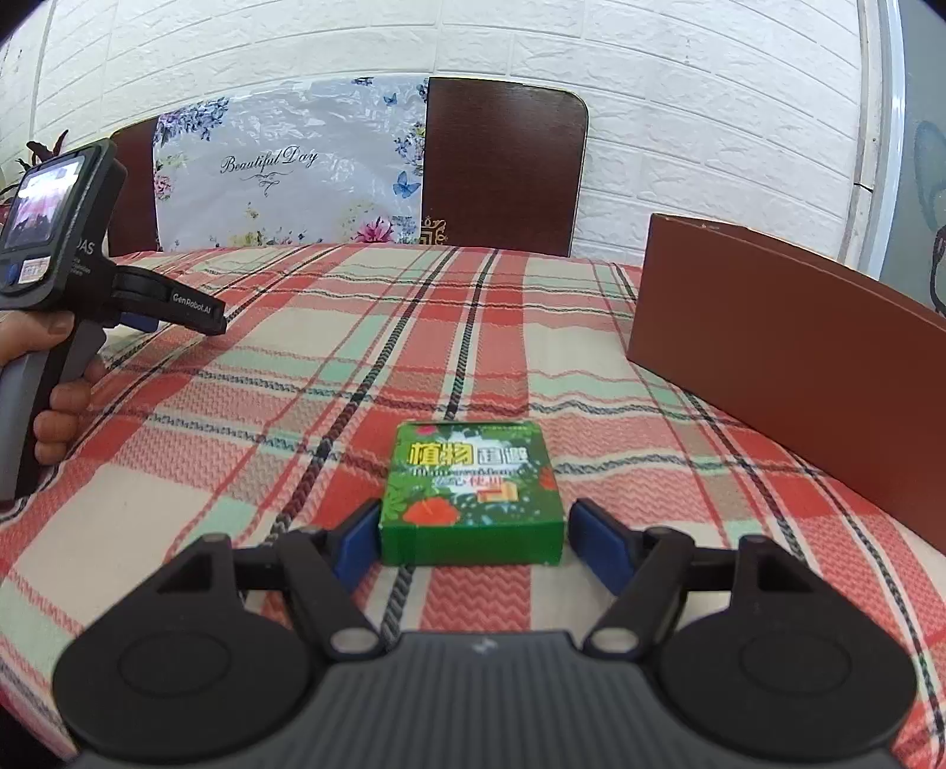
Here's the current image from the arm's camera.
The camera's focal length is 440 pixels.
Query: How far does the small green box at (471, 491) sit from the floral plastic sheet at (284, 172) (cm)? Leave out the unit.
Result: 57.8
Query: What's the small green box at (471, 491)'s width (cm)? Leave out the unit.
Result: 5.2
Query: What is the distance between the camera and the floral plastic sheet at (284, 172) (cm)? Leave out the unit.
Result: 50.1
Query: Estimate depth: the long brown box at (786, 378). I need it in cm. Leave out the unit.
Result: 19.5
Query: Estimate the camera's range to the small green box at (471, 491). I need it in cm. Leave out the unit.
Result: 12.6
